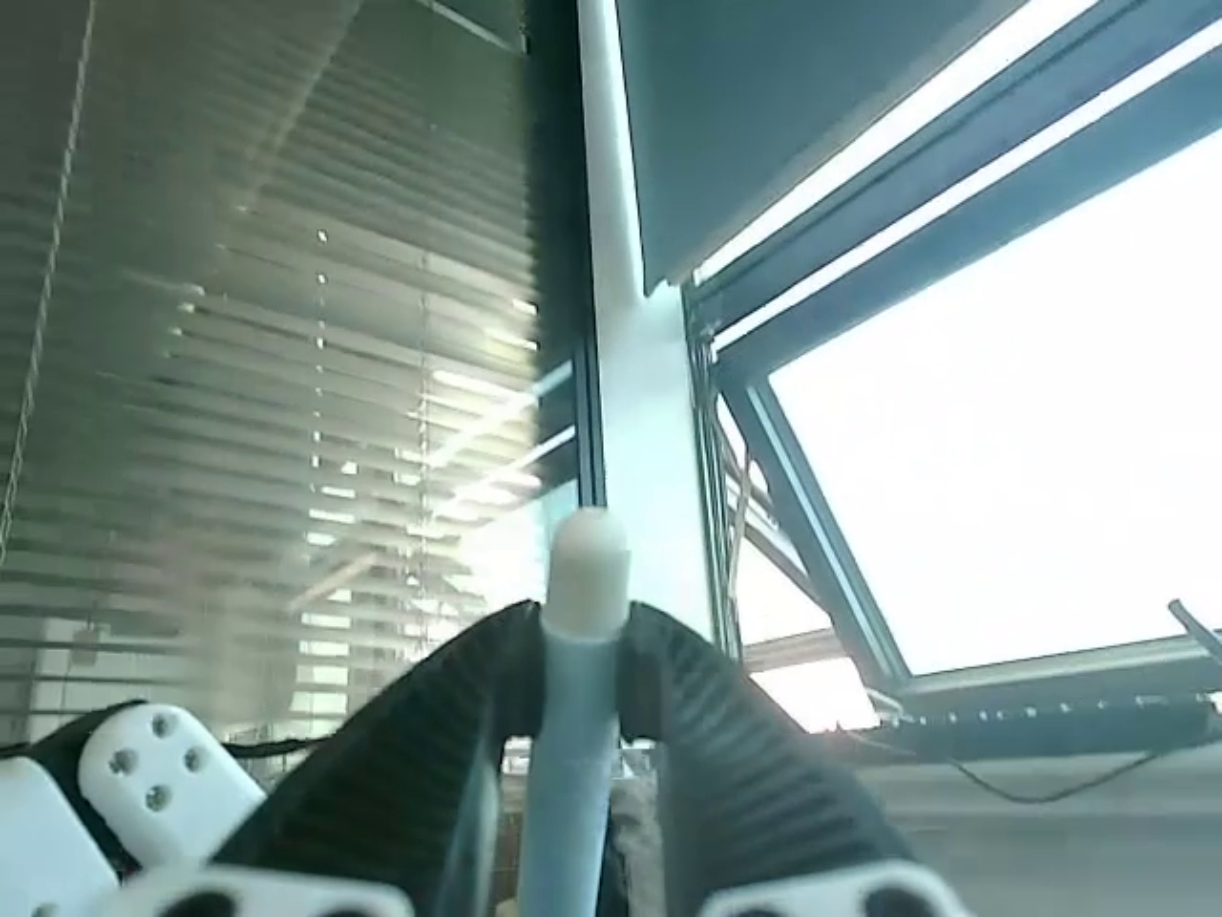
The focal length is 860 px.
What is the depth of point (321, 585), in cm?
73.8
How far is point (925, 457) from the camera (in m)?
0.93
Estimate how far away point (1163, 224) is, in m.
0.70
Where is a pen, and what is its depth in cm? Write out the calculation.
Position in the image: (583, 564)
Edges: (542, 710), (618, 717)
Size in the image = √((618 − 542)² + (717 − 710)²) = 76 px
Physical size ≈ 1.1 cm
Distance from the camera = focal length × physical size / size in the image = 860 × 1.1 / 76 = 12.4 cm
